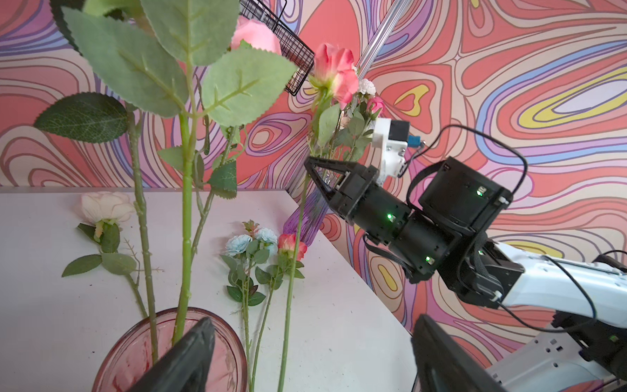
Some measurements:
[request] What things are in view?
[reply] Artificial flowers, pink glass vase, robot arm, black wire basket, white table, swirly patterned backdrop
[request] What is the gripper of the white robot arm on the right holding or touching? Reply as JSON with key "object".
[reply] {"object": "flower stem"}
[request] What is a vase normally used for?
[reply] Holding cut flowers
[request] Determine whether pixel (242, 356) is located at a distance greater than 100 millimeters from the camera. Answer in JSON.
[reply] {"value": true}
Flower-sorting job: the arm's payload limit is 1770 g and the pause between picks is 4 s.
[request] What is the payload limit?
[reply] The payload limit is 1770 g.
